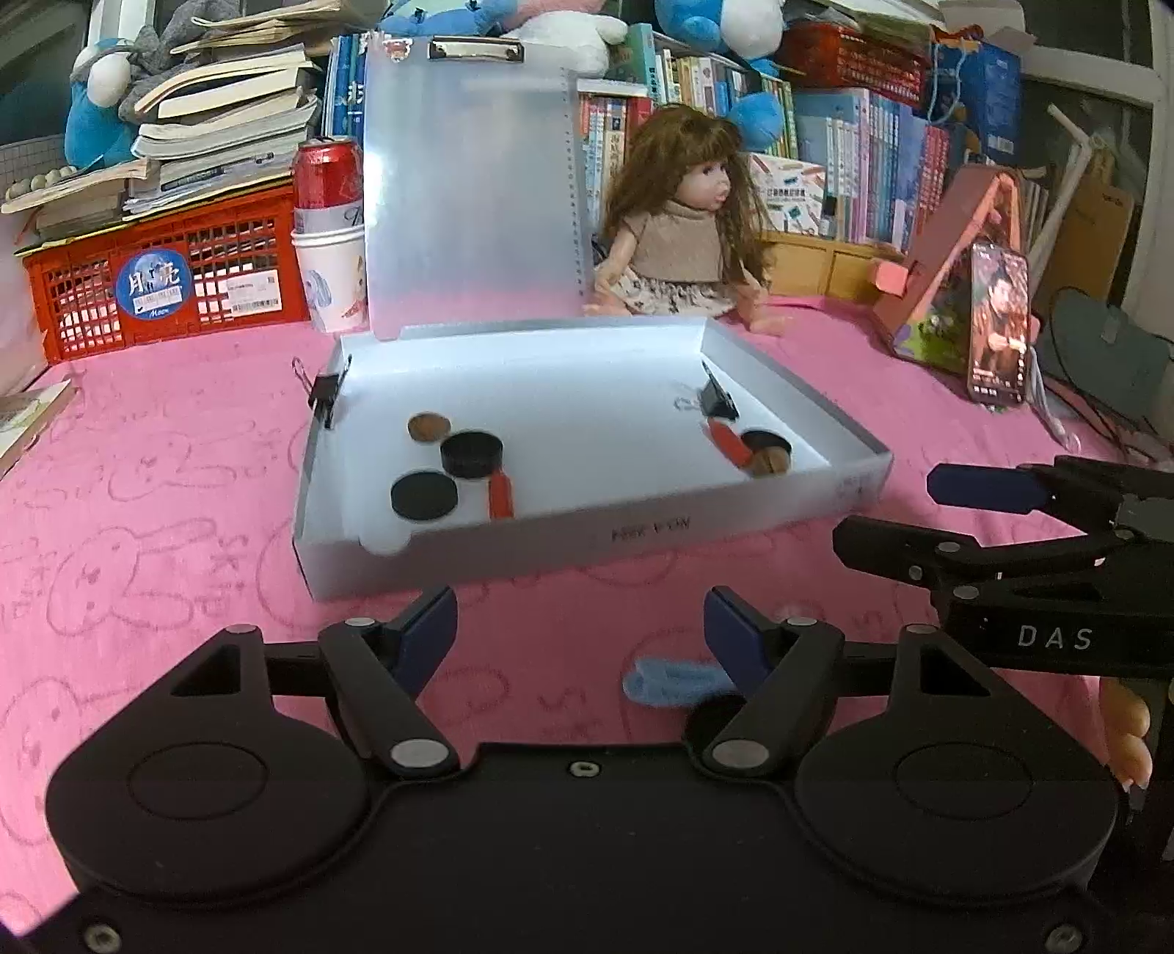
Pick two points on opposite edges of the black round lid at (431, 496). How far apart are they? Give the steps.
True size ~ 3.3 cm
Endpoints: (390, 496), (457, 496)
Size in pixels = 457 - 390 = 67 px
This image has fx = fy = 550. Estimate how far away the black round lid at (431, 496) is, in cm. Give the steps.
Depth = focal length * true size / size in pixels = 550 * 3.3 / 67 = 27.1 cm
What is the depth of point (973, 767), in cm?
4.7
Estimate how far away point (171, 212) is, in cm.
38.7
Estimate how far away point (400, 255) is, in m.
0.46
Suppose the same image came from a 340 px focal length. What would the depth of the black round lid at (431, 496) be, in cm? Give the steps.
Depth = focal length * true size / size in pixels = 340 * 3.3 / 67 = 16.7 cm
